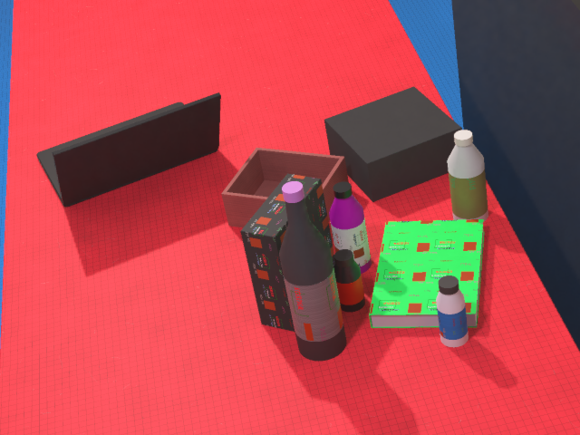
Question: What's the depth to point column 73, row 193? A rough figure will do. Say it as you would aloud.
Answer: Two hundred thirty-six centimetres

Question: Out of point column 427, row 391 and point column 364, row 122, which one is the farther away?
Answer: Point column 364, row 122

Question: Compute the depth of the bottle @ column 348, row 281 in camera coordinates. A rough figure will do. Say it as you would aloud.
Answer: One hundred ninety-eight centimetres

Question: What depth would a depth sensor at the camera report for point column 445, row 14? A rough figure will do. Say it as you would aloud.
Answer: Four hundred sixty-six centimetres

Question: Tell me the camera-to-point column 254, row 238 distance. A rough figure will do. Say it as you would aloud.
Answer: One hundred ninety-one centimetres

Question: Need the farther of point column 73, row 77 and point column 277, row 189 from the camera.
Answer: Point column 73, row 77

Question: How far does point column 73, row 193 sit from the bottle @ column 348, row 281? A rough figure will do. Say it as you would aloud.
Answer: Sixty-four centimetres

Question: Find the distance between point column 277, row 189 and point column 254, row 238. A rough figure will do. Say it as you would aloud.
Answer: Eleven centimetres

